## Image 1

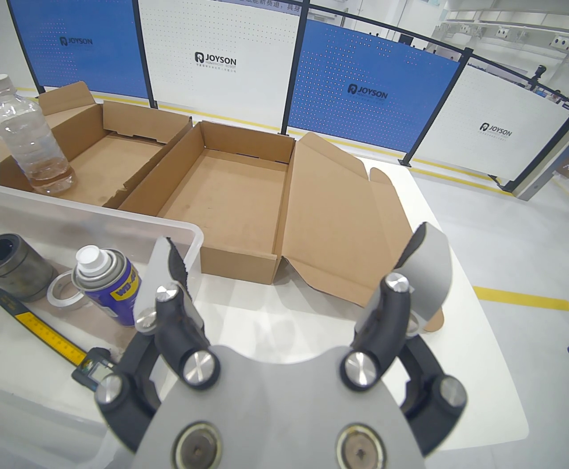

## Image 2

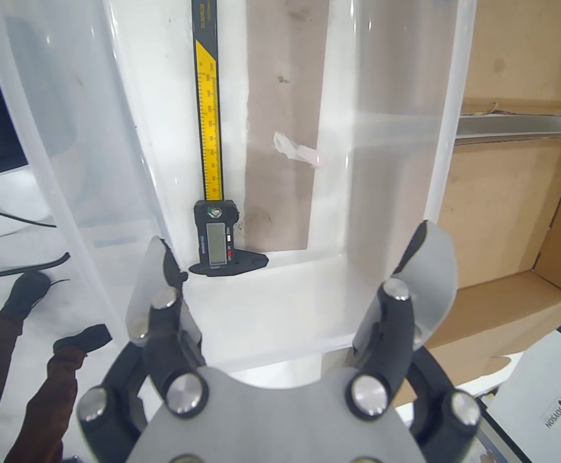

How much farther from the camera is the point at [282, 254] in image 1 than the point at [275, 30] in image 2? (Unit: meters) 0.09
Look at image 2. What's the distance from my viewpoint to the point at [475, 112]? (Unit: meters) 0.22
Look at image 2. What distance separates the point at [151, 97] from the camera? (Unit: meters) 0.17
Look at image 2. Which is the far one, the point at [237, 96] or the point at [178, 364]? point at [237, 96]
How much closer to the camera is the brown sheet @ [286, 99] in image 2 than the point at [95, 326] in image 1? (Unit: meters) 0.04
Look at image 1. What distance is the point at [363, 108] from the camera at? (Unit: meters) 2.12
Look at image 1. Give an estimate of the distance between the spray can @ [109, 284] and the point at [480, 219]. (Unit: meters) 2.61
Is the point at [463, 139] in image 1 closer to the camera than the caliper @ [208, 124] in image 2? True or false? false
